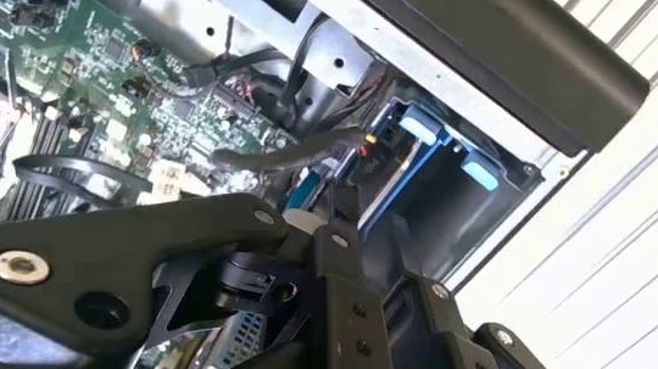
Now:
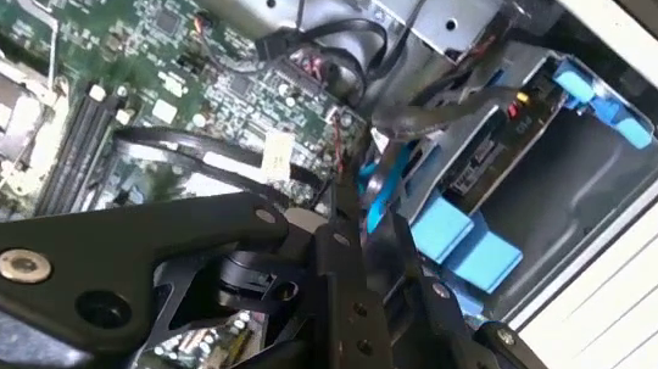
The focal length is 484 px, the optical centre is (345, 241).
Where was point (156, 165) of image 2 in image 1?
[111, 179]
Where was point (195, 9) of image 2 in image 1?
[138, 37]
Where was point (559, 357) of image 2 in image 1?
out of view
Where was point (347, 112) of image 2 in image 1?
[282, 135]
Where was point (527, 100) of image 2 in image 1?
[374, 141]
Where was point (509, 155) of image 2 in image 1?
[371, 193]
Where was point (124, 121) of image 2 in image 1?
[76, 139]
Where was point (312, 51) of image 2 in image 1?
[244, 78]
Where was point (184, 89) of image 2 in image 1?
[132, 110]
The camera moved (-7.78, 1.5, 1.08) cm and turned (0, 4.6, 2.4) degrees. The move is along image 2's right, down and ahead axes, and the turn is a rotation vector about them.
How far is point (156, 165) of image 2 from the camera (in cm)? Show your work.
In image 1: (111, 179)
Lens distortion: small
Without the rotation = (111, 179) rotated by (0, -4.6, -2.4) degrees = (58, 187)
Parallax in x = 58 − 156 = -98 px
Pixels from centre = 58 − 345 = -287 px
Depth = (focal length × move right − pixels from centre × move ahead) ÷ parallax = (484 × (-7.78) − (-287) × 1.08) ÷ (-98) = (-3765.52 − (-309.96)) ÷ (-98) = -3455.56 ÷ (-98) = 35.3 cm
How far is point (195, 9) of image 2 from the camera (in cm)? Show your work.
In image 1: (138, 37)
Lens distortion: small
Without the rotation = (138, 37) rotated by (0, -4.6, -2.4) degrees = (81, 39)
Parallax in x = 81 − 195 = -114 px
Pixels from centre = 81 − 345 = -264 px
Depth = (focal length × move right − pixels from centre × move ahead) ÷ parallax = (484 × (-7.78) − (-264) × 1.08) ÷ (-114) = (-3765.52 − (-285.12)) ÷ (-114) = -3480.4 ÷ (-114) = 30.5 cm
